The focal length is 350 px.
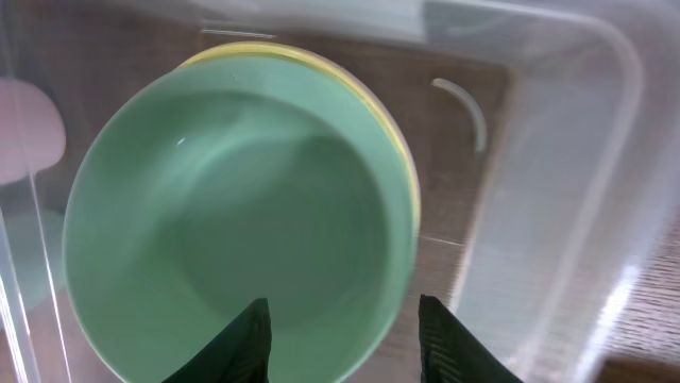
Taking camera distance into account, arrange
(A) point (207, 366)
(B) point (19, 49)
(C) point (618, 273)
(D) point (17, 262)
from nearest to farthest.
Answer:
(A) point (207, 366) < (C) point (618, 273) < (B) point (19, 49) < (D) point (17, 262)

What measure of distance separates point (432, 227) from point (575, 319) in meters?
0.084

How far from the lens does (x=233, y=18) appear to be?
174 millimetres

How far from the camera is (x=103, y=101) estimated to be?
214mm

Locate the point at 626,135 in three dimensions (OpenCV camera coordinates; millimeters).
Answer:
(120, -23, 142)

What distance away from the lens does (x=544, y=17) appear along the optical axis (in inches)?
5.41

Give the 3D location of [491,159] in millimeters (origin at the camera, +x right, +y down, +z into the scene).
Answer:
(71, -14, 159)

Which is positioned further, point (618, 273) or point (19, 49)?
point (19, 49)

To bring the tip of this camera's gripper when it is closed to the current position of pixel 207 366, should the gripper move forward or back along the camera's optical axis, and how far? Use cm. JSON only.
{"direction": "back", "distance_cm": 3.4}

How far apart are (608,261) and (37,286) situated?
1.347 ft

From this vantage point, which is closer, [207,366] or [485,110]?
[207,366]

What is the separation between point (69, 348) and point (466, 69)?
1.280 ft

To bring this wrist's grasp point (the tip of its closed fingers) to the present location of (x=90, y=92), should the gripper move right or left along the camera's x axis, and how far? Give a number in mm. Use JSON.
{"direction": "left", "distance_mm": 155}

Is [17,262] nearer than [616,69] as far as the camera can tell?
No

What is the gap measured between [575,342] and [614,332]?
0.058 feet

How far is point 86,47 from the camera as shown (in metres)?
0.206

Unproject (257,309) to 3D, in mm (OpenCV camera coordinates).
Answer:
(-19, 29, 84)

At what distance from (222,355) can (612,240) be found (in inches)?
6.80

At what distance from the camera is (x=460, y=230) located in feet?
0.569

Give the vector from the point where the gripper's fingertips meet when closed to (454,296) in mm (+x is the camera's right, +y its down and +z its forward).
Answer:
(63, 22, 90)

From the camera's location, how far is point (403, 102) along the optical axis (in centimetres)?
16.3

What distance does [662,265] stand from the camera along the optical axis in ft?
0.499

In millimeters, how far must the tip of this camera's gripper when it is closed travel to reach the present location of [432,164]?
99

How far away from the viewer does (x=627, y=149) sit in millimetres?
143

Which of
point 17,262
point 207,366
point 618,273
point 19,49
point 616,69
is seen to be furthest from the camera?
point 17,262

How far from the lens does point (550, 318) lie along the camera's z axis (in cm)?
17.4

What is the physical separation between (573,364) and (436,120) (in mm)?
146
